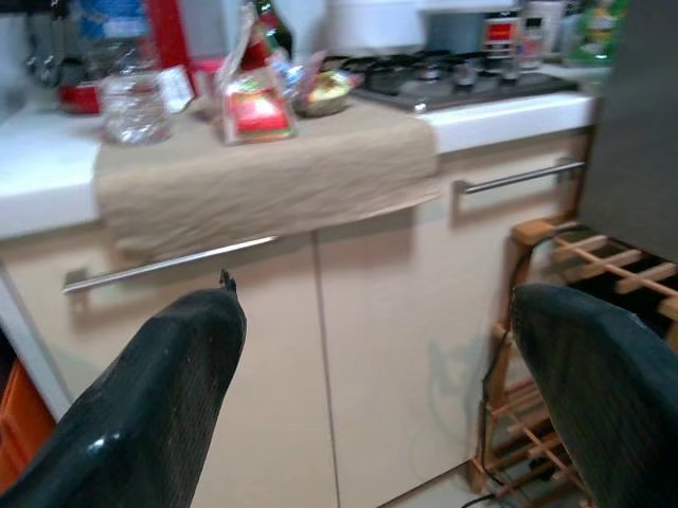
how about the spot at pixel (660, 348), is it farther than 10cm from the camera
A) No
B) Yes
A

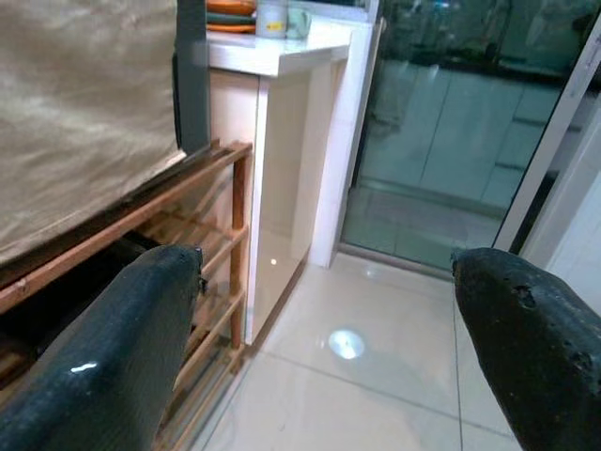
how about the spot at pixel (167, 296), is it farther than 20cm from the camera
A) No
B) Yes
A

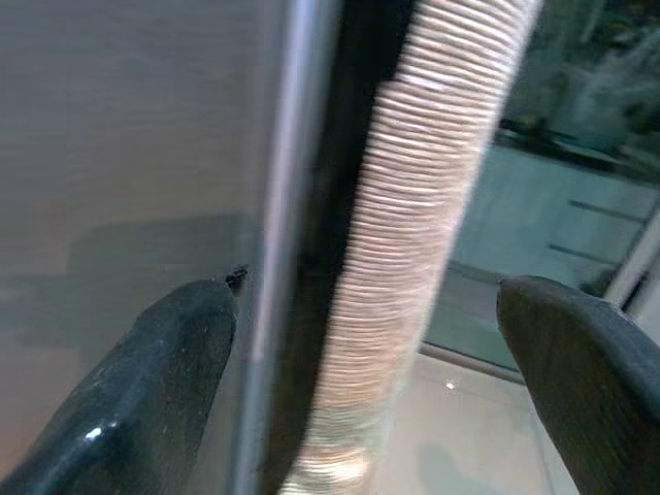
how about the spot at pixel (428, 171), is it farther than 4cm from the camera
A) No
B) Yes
B

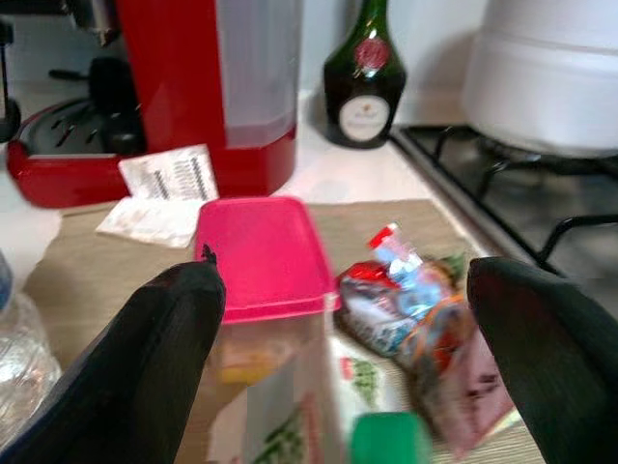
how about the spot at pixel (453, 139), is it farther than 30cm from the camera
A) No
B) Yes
B

